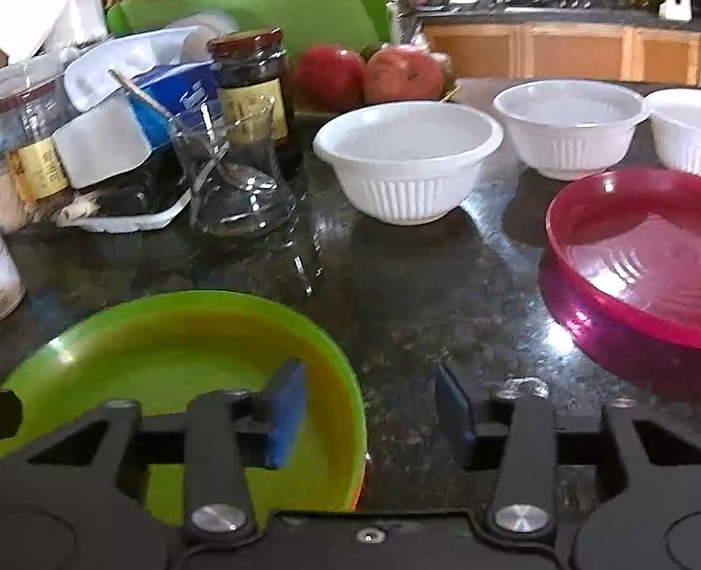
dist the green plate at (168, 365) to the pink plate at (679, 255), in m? The distance from the green plate at (168, 365) to the pink plate at (679, 255) is 0.30 metres.
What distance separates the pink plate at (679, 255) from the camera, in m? In camera coordinates, the pink plate at (679, 255) has a depth of 0.27 metres.
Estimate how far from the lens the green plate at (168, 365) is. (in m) The depth of the green plate at (168, 365) is 0.25 metres.
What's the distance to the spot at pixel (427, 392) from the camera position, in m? From the viewpoint of this photo, the spot at pixel (427, 392) is 0.23 metres away.
